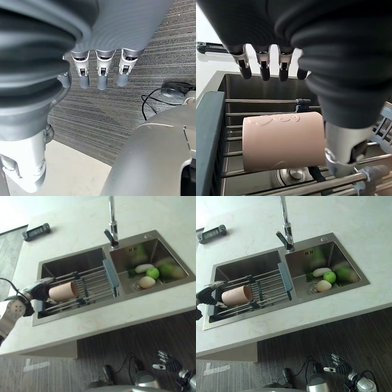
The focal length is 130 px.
Operator: the depth at pixel <286, 158>?
Robot: around 138 mm
Operator: depth of pixel <218, 47>
Robot: around 520 mm
Operator: camera to pixel <365, 161> distance pls
Robot: around 228 mm
